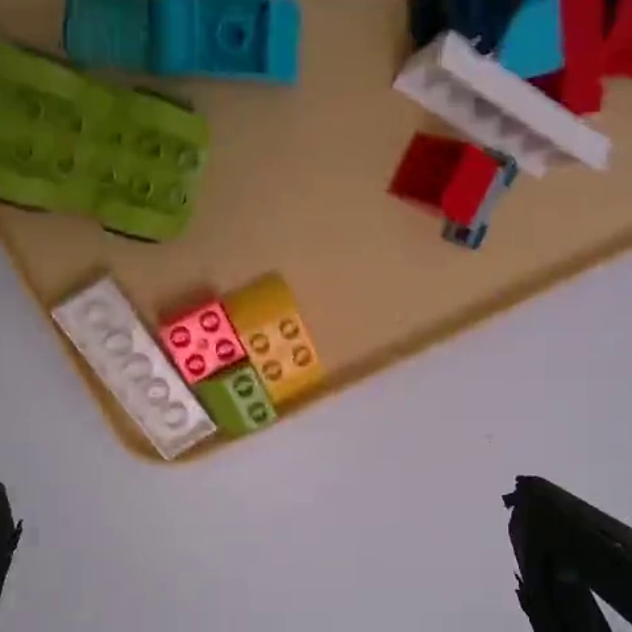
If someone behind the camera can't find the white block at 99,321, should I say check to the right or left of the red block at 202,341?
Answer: left
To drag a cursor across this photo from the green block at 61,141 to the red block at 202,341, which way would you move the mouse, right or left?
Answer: right
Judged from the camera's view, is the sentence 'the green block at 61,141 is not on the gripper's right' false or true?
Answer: true
